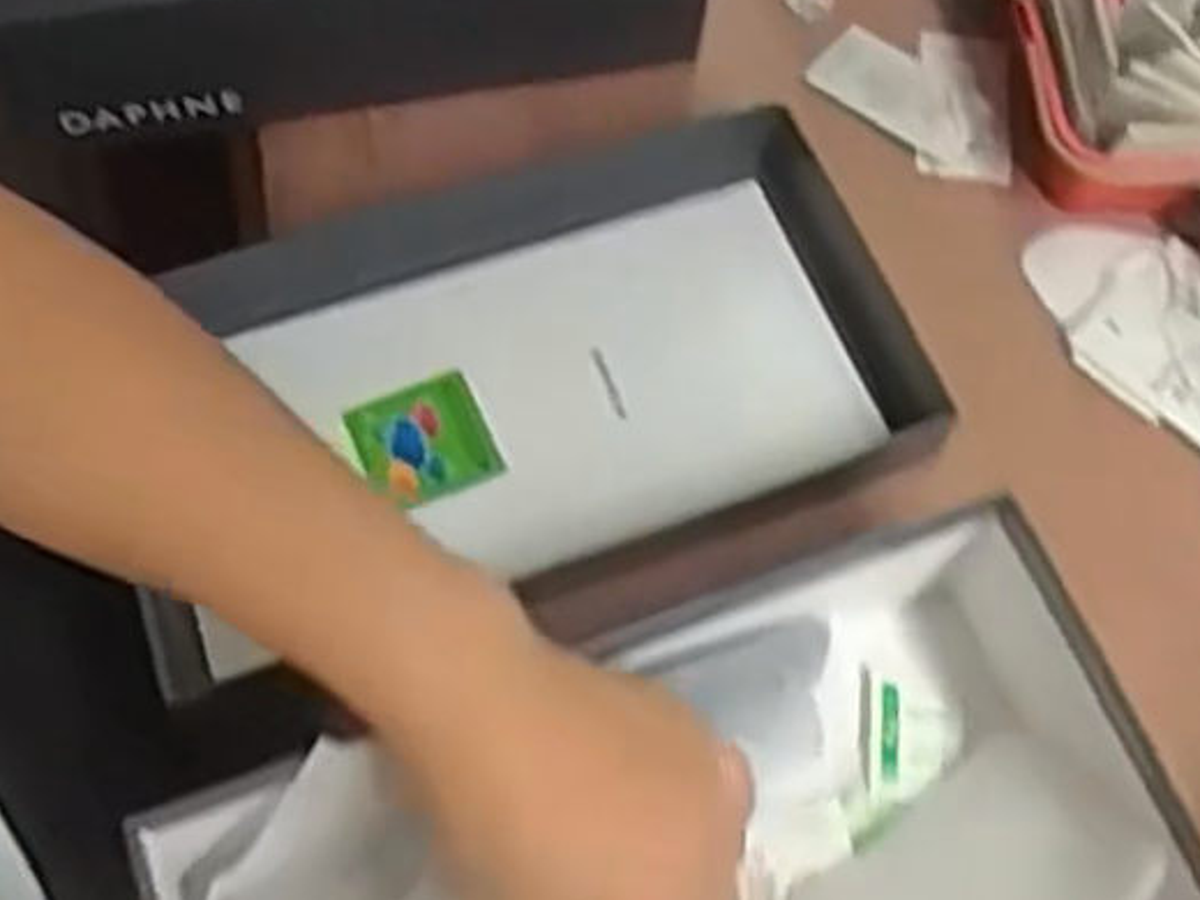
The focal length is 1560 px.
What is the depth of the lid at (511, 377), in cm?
62.8
